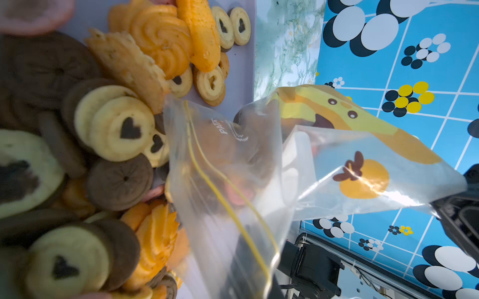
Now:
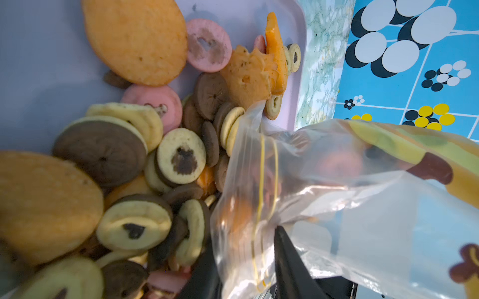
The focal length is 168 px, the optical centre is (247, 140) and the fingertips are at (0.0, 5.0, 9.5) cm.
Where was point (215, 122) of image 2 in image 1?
[61, 112]
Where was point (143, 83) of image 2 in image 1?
out of view
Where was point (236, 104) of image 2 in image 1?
[111, 82]
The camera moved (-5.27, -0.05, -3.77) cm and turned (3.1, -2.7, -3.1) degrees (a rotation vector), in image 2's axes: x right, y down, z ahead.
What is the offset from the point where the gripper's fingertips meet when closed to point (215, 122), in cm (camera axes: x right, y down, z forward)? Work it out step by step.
In image 1: (61, 112)
Lens distortion: small
Corrected for the turn = (61, 112) rotated by (-3.1, 2.7, 3.1) degrees = (81, 113)
Parallax in x = 81 - 215 = -134 px
Pixels from centre = 81 - 247 = -166 px
Depth = (focal length * move right - pixels from centre * move ahead) / parallax = (168 * (-5.27) - (-166) * (-3.77)) / (-134) = (-885.36 - 625.82) / (-134) = -1511.18 / (-134) = 11.3 cm
Right of the camera = (x - centre x) * depth / focal length = (215 - 247) * 11.3 / 168 = -2.2 cm
Down from the camera = (y - centre y) * depth / focal length = (122 - 140) * 11.3 / 168 = -1.2 cm
Offset = (right, down, depth) - fingertips = (-2.2, -1.2, 11.3) - (0.0, 5.0, 9.5) = (-2.2, -6.2, 1.8) cm
Would the fingertips close on that exact spot? no
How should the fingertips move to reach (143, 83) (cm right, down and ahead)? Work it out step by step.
In image 1: out of view, so can't triangulate
Depth by eye ≈ 8.1 cm
Right of the camera ≈ -5.0 cm
Down from the camera ≈ -2.6 cm
Offset = (right, down, depth) - fingertips = (-5.0, -2.6, 8.1) - (0.0, 5.0, 9.5) = (-5.0, -7.6, -1.4) cm
Would the fingertips close on that exact spot? no
